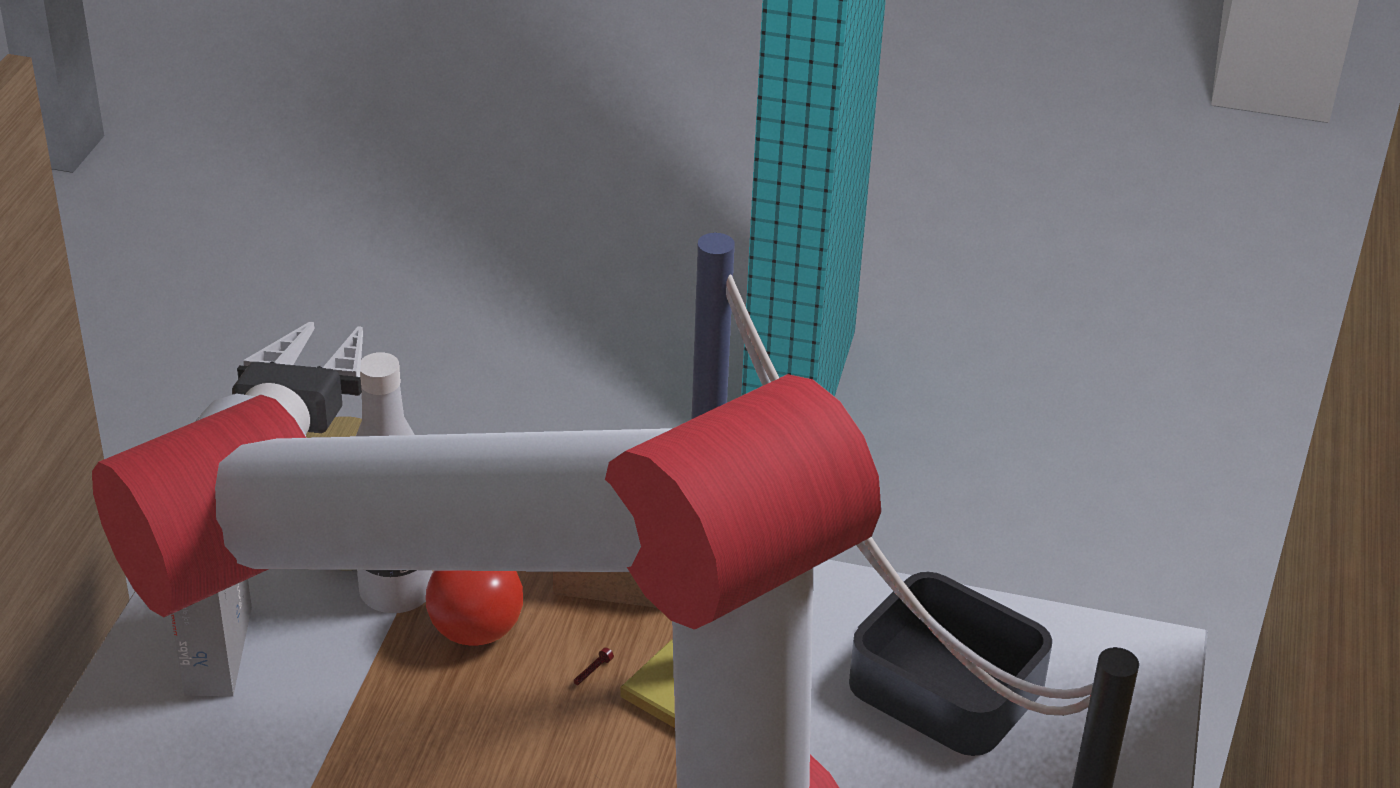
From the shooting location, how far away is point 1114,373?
11.208 ft

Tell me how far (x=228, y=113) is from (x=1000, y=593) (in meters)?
2.428

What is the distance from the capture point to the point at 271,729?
5.574 ft

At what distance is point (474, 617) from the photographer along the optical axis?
1729mm

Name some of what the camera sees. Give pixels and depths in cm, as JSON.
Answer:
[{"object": "tray", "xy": [933, 677], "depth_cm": 175.8}]

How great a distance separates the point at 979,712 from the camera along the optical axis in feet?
5.476

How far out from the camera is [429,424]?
10.740 feet

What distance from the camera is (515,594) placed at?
1.747m

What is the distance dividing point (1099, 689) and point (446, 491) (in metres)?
0.469

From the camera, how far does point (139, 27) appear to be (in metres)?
4.137

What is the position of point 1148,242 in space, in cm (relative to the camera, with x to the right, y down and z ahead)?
(74.1, -25.0, 369.2)

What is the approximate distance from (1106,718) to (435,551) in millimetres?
475

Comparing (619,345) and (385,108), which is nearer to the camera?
(619,345)

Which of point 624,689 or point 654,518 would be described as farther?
point 624,689

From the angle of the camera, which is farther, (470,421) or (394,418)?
(470,421)

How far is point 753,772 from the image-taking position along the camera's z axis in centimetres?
129.8

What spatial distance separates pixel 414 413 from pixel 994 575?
2.899 ft

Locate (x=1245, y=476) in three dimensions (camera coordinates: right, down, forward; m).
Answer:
(0.790, 0.119, 3.237)
